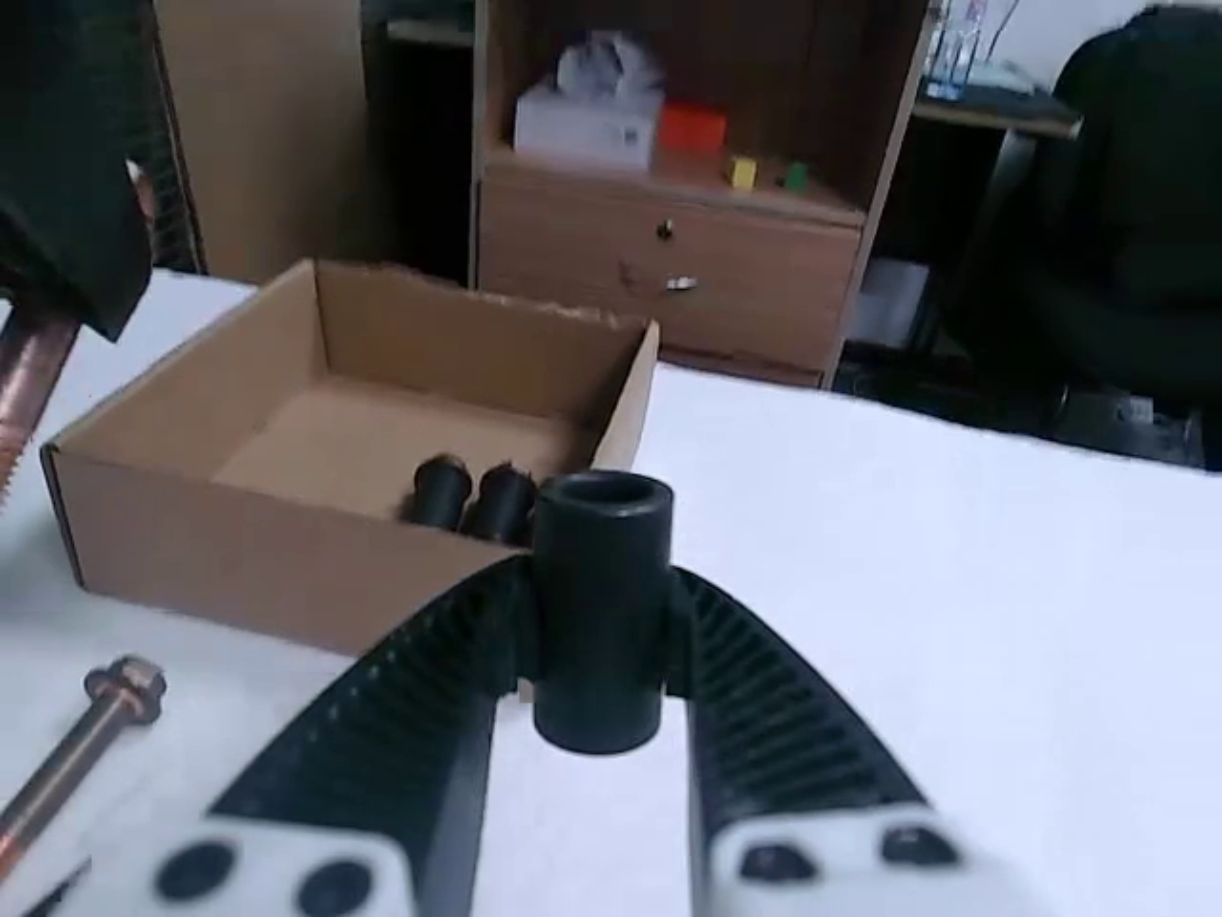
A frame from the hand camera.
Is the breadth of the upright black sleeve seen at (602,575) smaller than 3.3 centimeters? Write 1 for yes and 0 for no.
1

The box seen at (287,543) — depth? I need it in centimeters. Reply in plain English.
The camera sees the box seen at (287,543) at a depth of 24.2 centimeters.

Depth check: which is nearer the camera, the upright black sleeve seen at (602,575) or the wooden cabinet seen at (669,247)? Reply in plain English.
Of the upright black sleeve seen at (602,575) and the wooden cabinet seen at (669,247), the lower depth value goes to the upright black sleeve.

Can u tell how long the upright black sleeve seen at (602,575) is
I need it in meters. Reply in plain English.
The true length of the upright black sleeve seen at (602,575), not its pixel size, is 0.042 meters.

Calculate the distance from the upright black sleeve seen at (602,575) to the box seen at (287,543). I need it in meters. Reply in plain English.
From the upright black sleeve seen at (602,575) to the box seen at (287,543) it is 0.153 meters.

